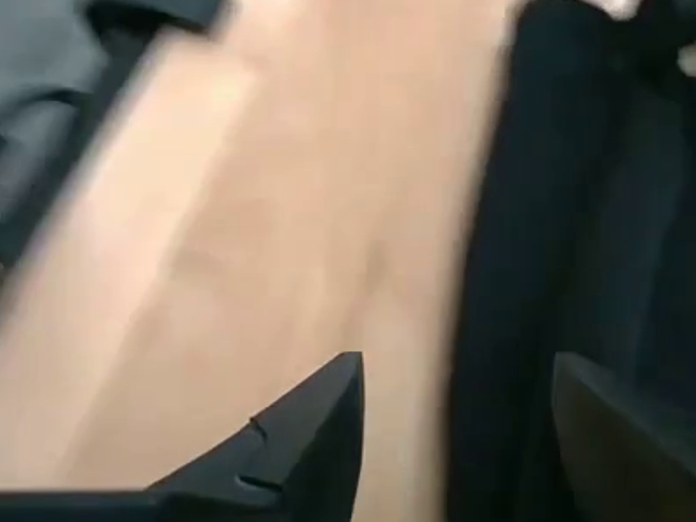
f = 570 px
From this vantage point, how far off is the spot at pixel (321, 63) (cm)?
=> 22.6 cm from the camera.
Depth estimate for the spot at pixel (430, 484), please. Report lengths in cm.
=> Maybe 15.8 cm.
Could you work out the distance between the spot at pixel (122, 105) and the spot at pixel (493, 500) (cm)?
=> They're about 18.6 cm apart.
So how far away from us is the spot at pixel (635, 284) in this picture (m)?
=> That's 0.180 m.
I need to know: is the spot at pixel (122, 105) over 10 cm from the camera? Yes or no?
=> Yes
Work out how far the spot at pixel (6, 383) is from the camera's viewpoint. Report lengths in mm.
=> Around 172 mm.
